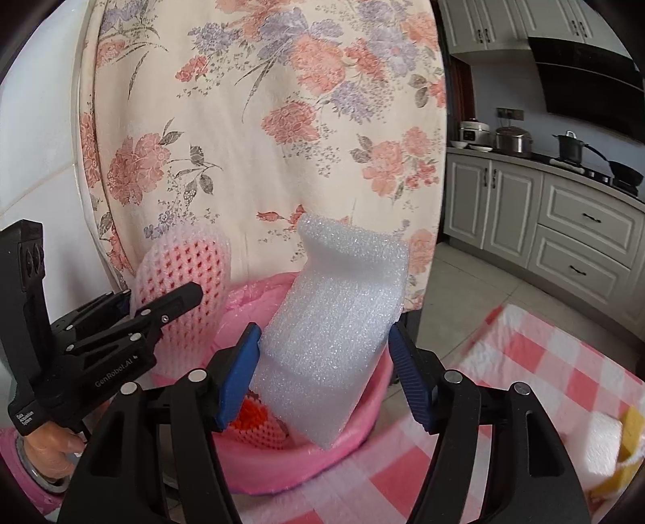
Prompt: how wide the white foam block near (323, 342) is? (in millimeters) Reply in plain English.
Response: For the white foam block near (323, 342), the width is 51 mm.

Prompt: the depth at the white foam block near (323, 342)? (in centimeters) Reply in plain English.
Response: Seen from the camera, the white foam block near (323, 342) lies at a depth of 10.2 cm.

